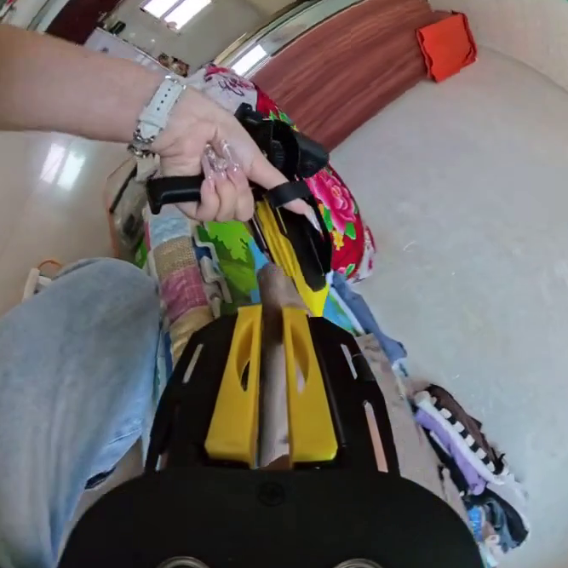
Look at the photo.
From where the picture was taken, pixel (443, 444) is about 582 millimeters away.
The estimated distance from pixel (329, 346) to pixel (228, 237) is 367 millimeters.
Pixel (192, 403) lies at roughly 65 millimeters from the camera.
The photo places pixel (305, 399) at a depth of 69 millimeters.
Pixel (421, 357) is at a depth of 1023 millimeters.
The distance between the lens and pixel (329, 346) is 91 millimeters.
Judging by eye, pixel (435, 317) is 1037 millimeters from the camera.
